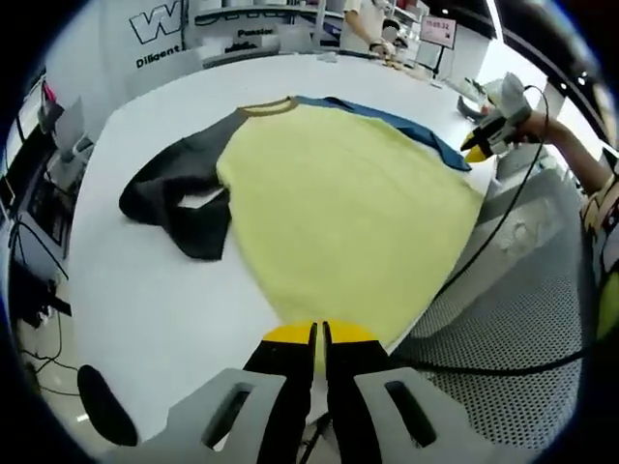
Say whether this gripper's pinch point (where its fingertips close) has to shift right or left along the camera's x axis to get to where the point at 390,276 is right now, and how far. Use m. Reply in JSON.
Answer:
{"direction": "right", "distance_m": 0.076}

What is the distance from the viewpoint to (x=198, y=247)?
173 mm

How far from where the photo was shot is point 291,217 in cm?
21.0

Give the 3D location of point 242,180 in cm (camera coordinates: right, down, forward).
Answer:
(-8.6, -6.2, 23.1)

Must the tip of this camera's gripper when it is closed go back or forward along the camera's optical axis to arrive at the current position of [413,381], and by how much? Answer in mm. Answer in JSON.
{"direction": "back", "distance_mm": 75}

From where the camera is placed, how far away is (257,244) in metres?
0.188

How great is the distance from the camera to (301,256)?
7.37 inches

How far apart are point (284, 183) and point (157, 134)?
1.083 feet

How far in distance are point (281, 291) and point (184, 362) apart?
0.112 m

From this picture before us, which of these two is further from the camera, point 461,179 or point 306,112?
point 306,112

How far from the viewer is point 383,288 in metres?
0.179

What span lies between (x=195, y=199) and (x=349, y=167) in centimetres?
20.0

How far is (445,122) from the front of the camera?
1.554ft

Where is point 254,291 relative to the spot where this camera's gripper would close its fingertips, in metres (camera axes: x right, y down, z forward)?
(-0.048, 0.001, 0.042)

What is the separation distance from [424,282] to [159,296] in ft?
0.870

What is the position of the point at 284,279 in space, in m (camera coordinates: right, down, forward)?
(-0.025, 0.041, 0.173)

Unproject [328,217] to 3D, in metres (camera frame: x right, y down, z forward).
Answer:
(0.015, -0.016, 0.215)

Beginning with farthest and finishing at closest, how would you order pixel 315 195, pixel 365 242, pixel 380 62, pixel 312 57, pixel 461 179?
pixel 380 62, pixel 312 57, pixel 461 179, pixel 315 195, pixel 365 242

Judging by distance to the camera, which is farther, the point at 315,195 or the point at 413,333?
the point at 315,195

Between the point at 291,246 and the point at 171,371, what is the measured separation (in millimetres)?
168

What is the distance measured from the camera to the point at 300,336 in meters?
0.087

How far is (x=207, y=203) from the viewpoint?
205 millimetres

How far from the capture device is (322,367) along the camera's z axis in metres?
0.139

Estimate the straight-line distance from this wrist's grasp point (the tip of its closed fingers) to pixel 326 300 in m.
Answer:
0.046

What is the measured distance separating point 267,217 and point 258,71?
71.0 cm

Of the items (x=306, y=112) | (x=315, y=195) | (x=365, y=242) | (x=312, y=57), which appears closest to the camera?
(x=365, y=242)

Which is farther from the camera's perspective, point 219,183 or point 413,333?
point 219,183
